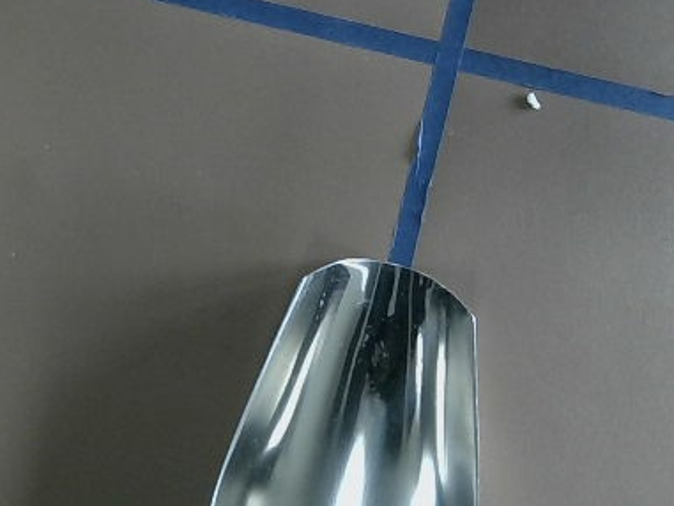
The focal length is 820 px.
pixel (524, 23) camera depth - 13.3 inches.
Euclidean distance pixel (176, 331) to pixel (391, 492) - 4.3 inches.
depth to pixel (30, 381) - 13.5 inches.
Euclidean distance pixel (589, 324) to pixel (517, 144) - 3.2 inches.
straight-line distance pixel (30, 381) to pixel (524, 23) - 10.0 inches.
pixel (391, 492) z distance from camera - 12.5 inches.
